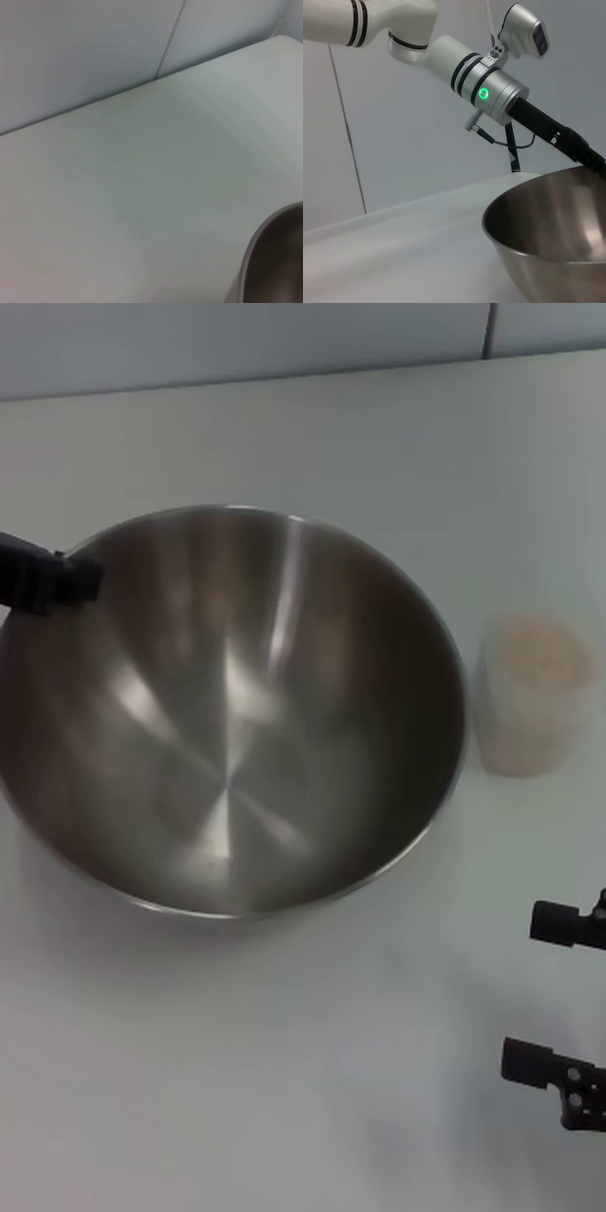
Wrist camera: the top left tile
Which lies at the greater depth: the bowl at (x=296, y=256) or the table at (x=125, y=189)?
the table
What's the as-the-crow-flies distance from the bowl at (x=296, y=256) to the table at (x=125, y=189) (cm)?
14.6 cm
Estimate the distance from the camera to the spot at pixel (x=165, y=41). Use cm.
45.1 cm
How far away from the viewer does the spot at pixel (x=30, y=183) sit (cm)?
31.5 cm
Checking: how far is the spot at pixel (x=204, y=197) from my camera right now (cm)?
36.4 cm
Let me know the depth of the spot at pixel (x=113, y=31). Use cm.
36.6 cm
